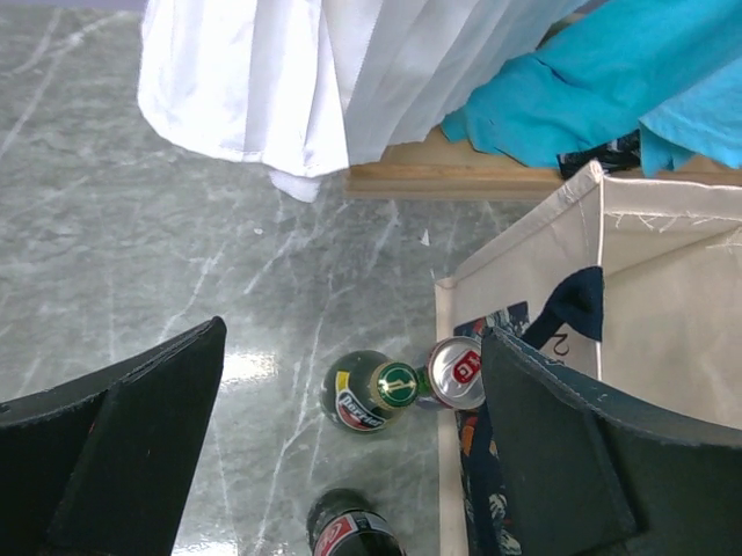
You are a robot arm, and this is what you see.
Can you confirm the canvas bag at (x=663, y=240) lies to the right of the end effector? yes
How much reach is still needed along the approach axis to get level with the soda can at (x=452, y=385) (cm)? The soda can at (x=452, y=385) is 6.7 centimetres ahead.
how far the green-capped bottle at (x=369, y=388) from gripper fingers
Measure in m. About 0.136 metres.
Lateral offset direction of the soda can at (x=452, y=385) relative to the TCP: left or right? Pretty sure it's right.
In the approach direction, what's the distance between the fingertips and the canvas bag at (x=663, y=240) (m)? 0.139 metres from the fingertips.
